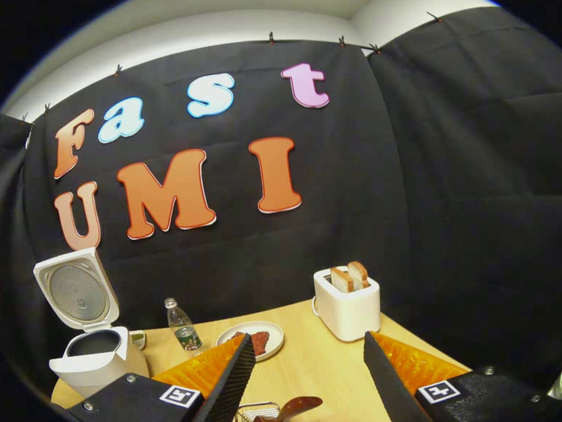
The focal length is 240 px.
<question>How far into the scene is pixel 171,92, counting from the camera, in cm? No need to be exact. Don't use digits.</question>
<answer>Seventy-seven centimetres.</answer>
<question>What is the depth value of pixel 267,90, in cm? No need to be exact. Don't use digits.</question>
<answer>Eighty-three centimetres.</answer>
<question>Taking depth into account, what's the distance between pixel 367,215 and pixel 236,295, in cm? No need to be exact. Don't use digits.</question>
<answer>Sixty-three centimetres.</answer>
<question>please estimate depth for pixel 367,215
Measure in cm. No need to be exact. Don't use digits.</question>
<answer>Ninety centimetres.</answer>
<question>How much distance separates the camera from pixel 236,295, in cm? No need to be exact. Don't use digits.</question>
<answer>Eighty-two centimetres.</answer>
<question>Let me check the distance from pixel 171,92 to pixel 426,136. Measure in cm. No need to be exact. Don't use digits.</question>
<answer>One hundred four centimetres.</answer>
